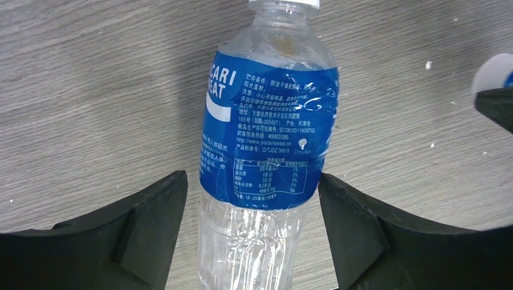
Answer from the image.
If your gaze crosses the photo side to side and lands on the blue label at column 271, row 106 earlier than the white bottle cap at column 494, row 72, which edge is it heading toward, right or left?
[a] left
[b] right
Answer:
[b]
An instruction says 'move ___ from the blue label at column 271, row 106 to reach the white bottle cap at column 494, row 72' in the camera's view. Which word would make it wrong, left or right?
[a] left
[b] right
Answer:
[a]
